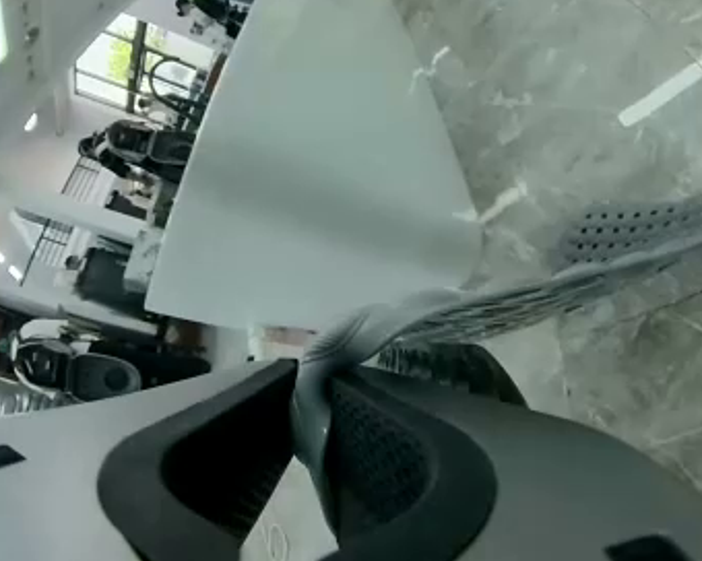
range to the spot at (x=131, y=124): 82.5 inches
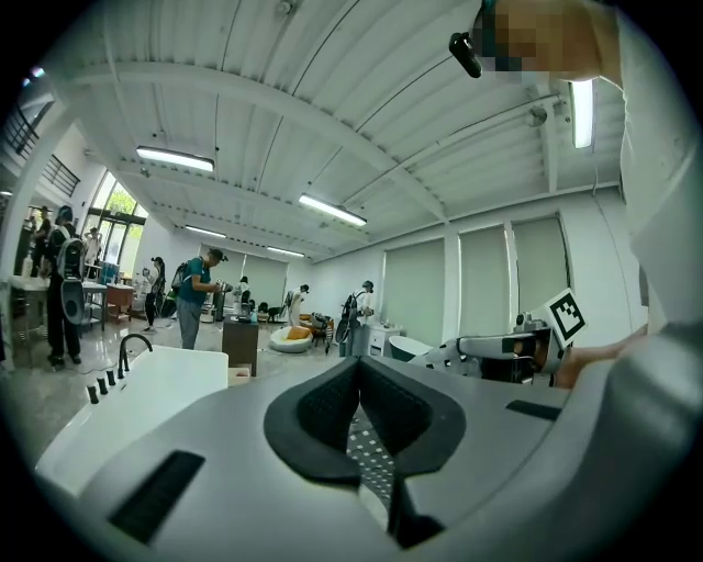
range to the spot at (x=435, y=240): 121.9 inches
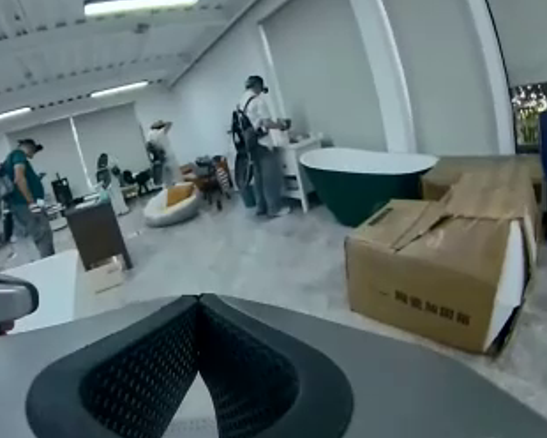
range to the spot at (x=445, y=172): 70.6 inches
